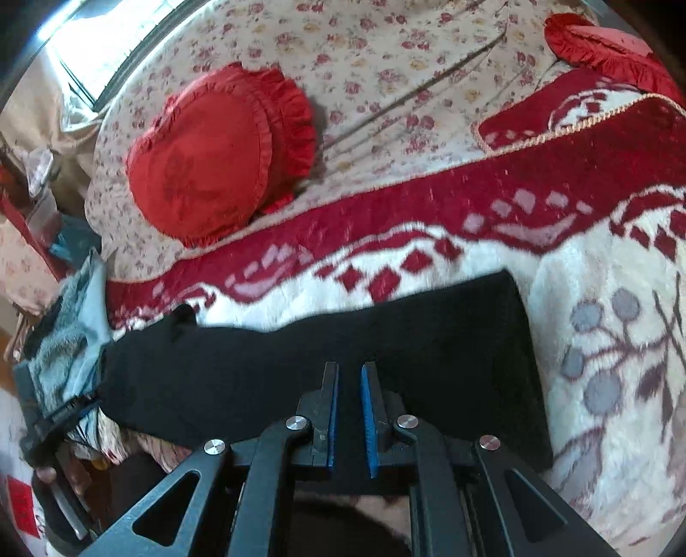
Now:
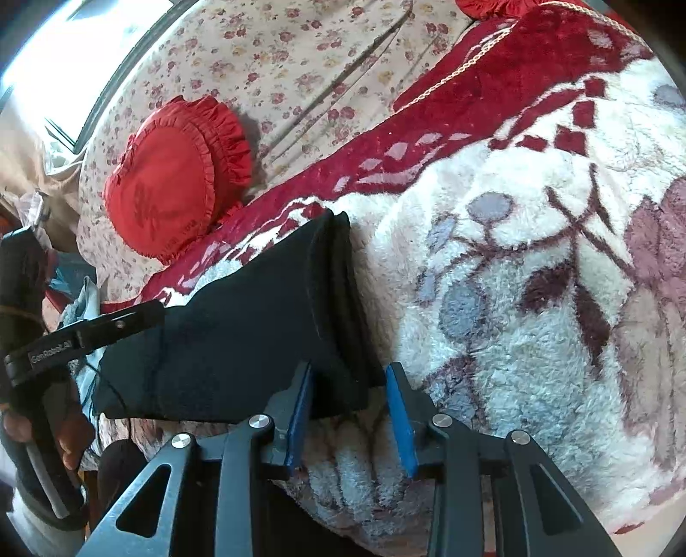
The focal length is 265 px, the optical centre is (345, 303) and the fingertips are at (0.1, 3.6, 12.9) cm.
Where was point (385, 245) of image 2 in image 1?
[538, 313]
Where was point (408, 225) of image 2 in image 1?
[555, 296]
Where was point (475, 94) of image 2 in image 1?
[590, 161]
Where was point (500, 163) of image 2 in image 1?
[623, 255]
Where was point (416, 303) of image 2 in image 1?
[563, 378]
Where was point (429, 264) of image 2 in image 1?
[574, 343]
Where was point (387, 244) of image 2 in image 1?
[540, 312]
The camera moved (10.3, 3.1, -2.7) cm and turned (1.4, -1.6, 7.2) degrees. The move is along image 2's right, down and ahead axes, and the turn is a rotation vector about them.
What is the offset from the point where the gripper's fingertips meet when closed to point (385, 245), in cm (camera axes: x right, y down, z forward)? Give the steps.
Same point in image 1: (538, 313)
Lens distortion: too large to triangulate
Depth by eye: about 15.9 cm
Right of the camera: about 2.5 cm
Down from the camera: about -3.6 cm
Offset = (right, down, depth) - fingertips = (2.5, -3.6, 15.9) - (0.1, 3.6, 12.9) = (2.4, -7.2, 3.0) cm
Between the fingers? no
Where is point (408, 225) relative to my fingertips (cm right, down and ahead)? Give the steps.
Same point in image 1: (555, 296)
Lens distortion: too large to triangulate
Depth by eye: about 15.6 cm
Right of the camera: about 3.9 cm
Down from the camera: about -4.9 cm
Offset = (right, down, depth) - fingertips = (3.9, -4.9, 15.6) - (0.1, 3.6, 12.9) = (3.8, -8.5, 2.7) cm
Between the fingers? no
